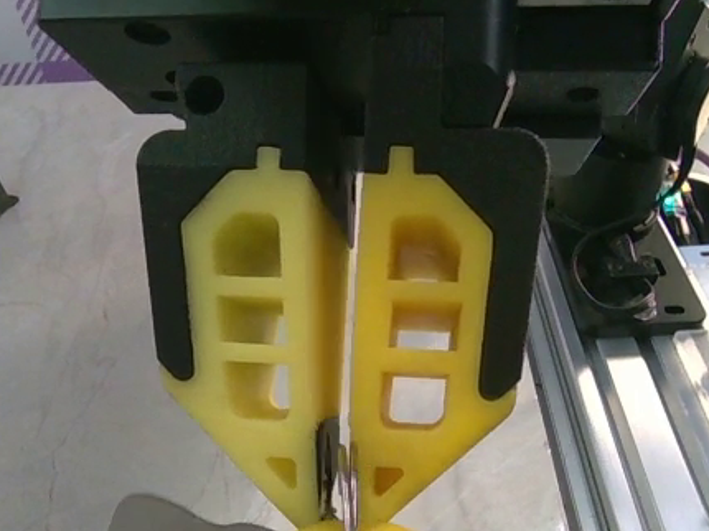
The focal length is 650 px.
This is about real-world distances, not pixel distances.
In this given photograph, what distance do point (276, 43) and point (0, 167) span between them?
1.627 feet

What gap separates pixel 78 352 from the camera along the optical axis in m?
0.368

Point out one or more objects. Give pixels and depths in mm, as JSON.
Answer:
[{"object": "rail", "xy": [655, 414], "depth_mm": 319}]

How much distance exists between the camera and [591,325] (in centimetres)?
35.4

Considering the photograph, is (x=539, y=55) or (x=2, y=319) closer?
(x=539, y=55)

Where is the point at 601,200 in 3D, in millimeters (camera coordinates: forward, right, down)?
(377, 142, -37)

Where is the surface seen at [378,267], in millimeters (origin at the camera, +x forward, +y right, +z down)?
(95, 4, 0)

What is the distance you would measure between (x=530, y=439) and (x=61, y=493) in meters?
0.228

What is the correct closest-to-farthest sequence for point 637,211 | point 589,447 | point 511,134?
point 511,134 < point 589,447 < point 637,211

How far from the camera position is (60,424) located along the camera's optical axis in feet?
1.084

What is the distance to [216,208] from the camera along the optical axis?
9.9cm

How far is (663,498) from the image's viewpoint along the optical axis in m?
0.286

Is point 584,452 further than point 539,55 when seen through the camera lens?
Yes

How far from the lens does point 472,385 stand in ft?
0.320

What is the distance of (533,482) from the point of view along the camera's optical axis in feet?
0.969

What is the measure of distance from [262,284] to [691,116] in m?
0.292

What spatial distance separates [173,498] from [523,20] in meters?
0.264

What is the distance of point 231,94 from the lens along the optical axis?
0.099 metres
